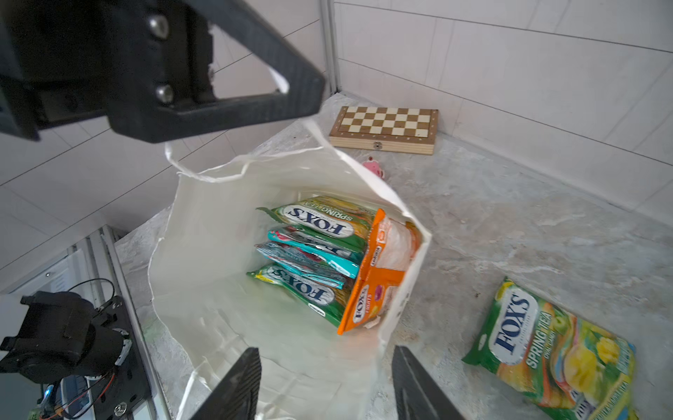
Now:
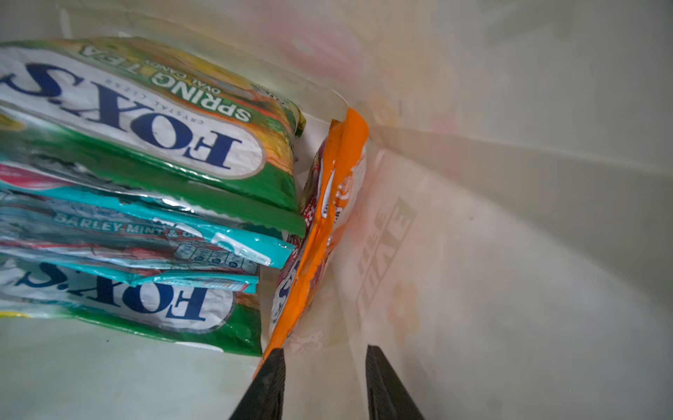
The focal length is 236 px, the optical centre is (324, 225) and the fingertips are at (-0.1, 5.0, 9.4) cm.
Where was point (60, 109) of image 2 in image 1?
[298, 219]
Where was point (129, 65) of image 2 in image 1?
[315, 206]
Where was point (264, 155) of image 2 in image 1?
[353, 231]
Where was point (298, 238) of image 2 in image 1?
[360, 261]
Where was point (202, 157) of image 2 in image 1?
[331, 231]
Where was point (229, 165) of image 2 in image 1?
[339, 233]
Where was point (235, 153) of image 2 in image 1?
[342, 230]
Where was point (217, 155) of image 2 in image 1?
[336, 231]
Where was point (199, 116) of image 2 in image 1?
[333, 219]
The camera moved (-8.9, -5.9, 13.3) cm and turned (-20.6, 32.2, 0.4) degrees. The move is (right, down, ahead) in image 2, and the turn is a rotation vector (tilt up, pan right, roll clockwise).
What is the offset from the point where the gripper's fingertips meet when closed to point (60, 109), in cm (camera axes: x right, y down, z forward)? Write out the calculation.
Match in image 1: (298, 219)
Lens distortion: small
With the camera's turn undone = (298, 219) rotated by (20.6, -32.2, -0.4) degrees = (123, 112)
Disparity in x = 123 - 60 = 63 px
Pixels from centre = 123 - 324 = -201 px
Depth = (focal length · move right - pixels from centre · move ahead) / disparity = (236 · (-8.9) - (-201) · 13.3) / 63 = (-2100.4 - (-2673.3)) / 63 = 572.9 / 63 = 9.1 cm
Right of the camera ≈ -10.1 cm
Down from the camera ≈ -4.2 cm
Offset = (right, down, depth) - fingertips = (-10.1, -4.2, 9.1) - (-0.1, 5.0, 9.4) = (-10.0, -9.2, -0.3) cm
Between the fingers? no
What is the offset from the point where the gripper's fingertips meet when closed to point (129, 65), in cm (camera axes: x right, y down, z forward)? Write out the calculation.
Match in image 1: (315, 206)
Lens distortion: small, but non-square pixels can throw off triangulation
Depth ≈ 10.6 cm
Right of the camera ≈ -8.7 cm
Down from the camera ≈ -6.8 cm
Offset = (right, down, depth) - fingertips = (-8.7, -6.8, 10.6) - (-0.1, 5.0, 9.4) = (-8.6, -11.8, 1.2) cm
Between the fingers? no
